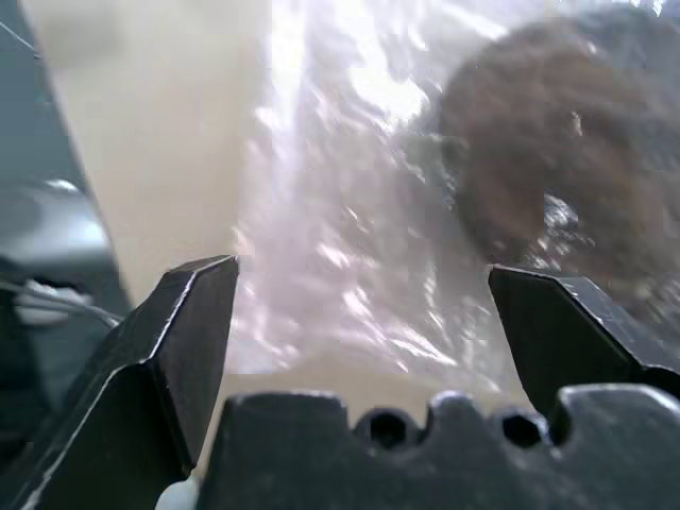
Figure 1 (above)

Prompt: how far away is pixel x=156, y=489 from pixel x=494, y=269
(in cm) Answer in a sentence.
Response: I'd say 8.1 centimeters.

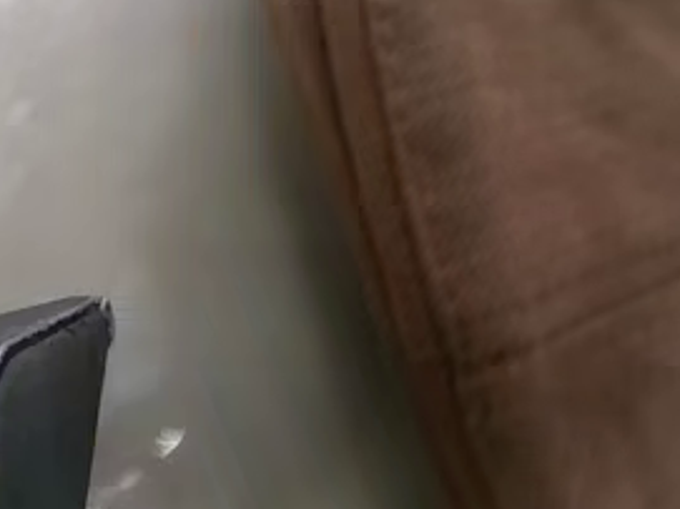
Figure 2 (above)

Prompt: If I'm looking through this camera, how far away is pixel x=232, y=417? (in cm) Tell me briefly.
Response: Maybe 12.1 centimeters.

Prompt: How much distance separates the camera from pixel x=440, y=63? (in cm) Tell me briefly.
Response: About 11.1 centimeters from the camera.

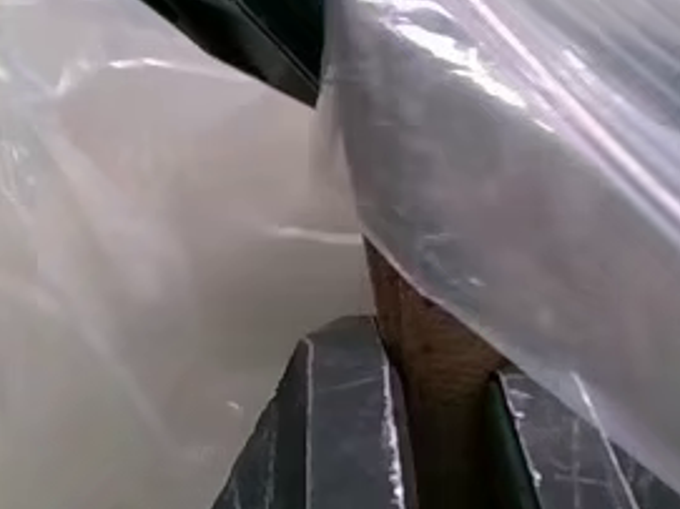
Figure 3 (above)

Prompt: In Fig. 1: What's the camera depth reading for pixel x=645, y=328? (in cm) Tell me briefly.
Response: About 6.5 centimeters from the camera.

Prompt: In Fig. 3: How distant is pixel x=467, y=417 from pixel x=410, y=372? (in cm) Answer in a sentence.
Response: I get 0.7 centimeters.

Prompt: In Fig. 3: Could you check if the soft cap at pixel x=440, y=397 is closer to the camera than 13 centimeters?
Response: yes

